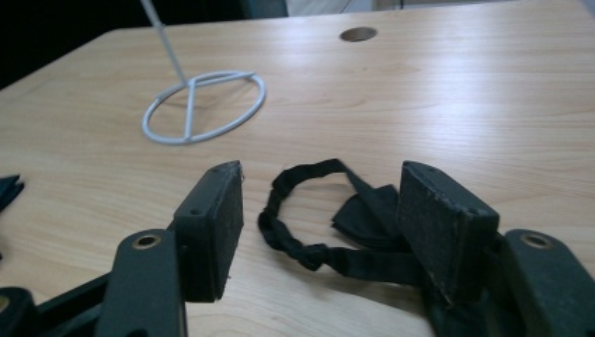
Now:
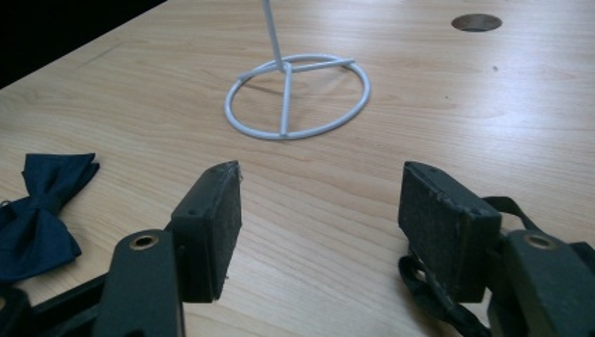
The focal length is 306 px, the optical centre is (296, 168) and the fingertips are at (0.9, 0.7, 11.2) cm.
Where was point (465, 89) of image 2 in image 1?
[339, 86]
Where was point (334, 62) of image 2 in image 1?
[237, 76]
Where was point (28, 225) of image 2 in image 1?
out of view
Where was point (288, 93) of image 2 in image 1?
[191, 104]
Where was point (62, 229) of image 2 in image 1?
out of view
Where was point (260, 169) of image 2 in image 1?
[167, 168]
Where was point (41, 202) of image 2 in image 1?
out of view
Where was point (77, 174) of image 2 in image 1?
[0, 193]
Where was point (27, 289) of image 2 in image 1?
out of view
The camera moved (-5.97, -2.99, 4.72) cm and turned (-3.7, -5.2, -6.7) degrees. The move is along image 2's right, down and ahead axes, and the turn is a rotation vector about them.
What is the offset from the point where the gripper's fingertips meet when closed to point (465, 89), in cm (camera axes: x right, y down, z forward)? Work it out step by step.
Same point in image 1: (339, 86)
Lens distortion: small
Without the rotation = (339, 86) rotated by (3.7, 5.2, 6.7) degrees = (380, 70)
Parallax in x = 380 - 465 = -85 px
Pixels from centre = 380 - 296 = 84 px
Depth = (focal length * move right - pixels from centre * move ahead) / parallax = (306 * (-5.97) - 84 * 4.72) / (-85) = (-1826.82 - 396.48) / (-85) = -2223.3 / (-85) = 26.2 cm
Right of the camera = (x - centre x) * depth / focal length = (465 - 296) * 26.2 / 306 = 14.5 cm
Down from the camera = (y - centre y) * depth / focal length = (89 - 168) * 26.2 / 306 = -6.8 cm
Offset = (right, down, depth) - fingertips = (14.5, -6.8, 26.2) - (0.9, 0.7, 11.2) = (13.6, -7.5, 15.0) cm
Would the fingertips close on that exact spot? no
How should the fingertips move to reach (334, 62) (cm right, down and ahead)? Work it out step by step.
Same point in image 1: (237, 76)
Lens distortion: small
Without the rotation = (237, 76) rotated by (3.7, 5.2, 6.7) degrees = (277, 50)
Parallax in x = 277 - 334 = -57 px
Pixels from centre = 277 - 296 = -19 px
Depth = (focal length * move right - pixels from centre * move ahead) / parallax = (306 * (-5.97) - (-19) * 4.72) / (-57) = (-1826.82 - (-89.68)) / (-57) = -1737.14 / (-57) = 30.5 cm
Right of the camera = (x - centre x) * depth / focal length = (334 - 296) * 30.5 / 306 = 3.8 cm
Down from the camera = (y - centre y) * depth / focal length = (62 - 168) * 30.5 / 306 = -10.6 cm
Offset = (right, down, depth) - fingertips = (3.8, -10.6, 30.5) - (0.9, 0.7, 11.2) = (2.9, -11.3, 19.3) cm
Would the fingertips close on that exact spot? no
